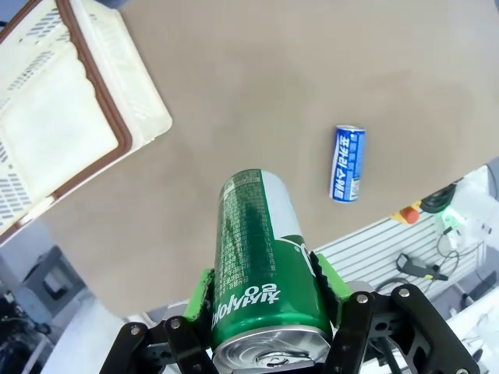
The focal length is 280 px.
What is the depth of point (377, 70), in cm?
44.8
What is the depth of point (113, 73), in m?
0.269
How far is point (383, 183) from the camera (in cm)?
52.5
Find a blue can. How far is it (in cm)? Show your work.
Location: (348, 164)
Edges: (344, 202), (351, 126)
Span in pixels = sqrt((351 - 344)^2 + (202 - 126)^2) = 76 px
Real span: about 13.2 cm
Distance from the camera = focal length * real span / span in pixels = 280 * 13.2 / 76 = 48.6 cm
